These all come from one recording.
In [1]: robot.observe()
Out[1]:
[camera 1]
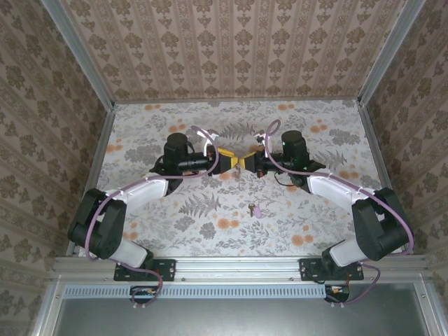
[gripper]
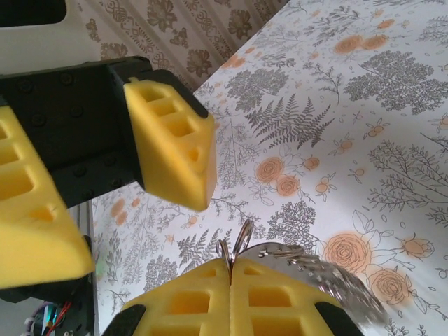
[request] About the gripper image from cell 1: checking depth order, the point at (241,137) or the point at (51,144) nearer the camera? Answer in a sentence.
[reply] Of the point at (241,137) and the point at (51,144), nearest the camera position is the point at (51,144).
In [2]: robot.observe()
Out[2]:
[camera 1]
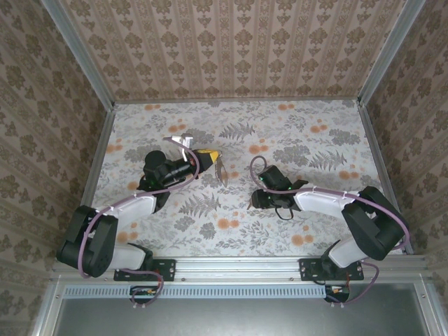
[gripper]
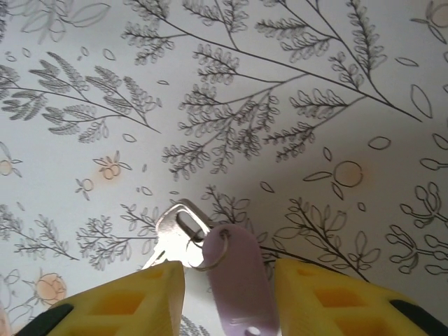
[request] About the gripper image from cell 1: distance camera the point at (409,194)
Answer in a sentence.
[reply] The point at (409,194) sits 24.7 cm from the camera.
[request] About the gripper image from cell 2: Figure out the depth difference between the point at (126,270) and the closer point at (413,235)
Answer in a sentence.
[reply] Measured from the camera, the point at (126,270) sits behind the point at (413,235) by 3.2 cm.
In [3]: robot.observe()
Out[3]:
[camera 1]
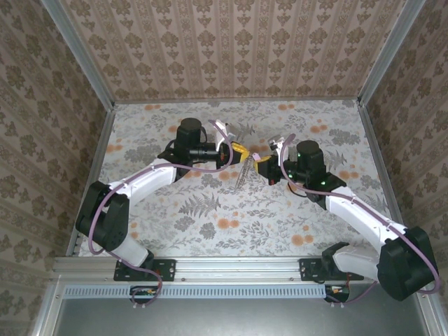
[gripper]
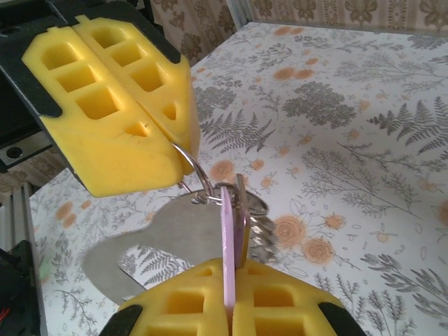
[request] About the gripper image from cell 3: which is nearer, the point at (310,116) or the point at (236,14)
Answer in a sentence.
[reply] Of the point at (236,14) and the point at (310,116), the one nearer the lens is the point at (310,116).
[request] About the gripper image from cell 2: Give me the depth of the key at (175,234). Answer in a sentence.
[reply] The depth of the key at (175,234) is 11.1 cm.
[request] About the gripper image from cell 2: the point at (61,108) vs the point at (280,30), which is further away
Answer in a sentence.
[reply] Checking the point at (61,108) against the point at (280,30), the farther from the camera turns out to be the point at (61,108).
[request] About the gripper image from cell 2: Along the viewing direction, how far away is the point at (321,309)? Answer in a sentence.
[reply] The photo places the point at (321,309) at a depth of 6.0 cm.
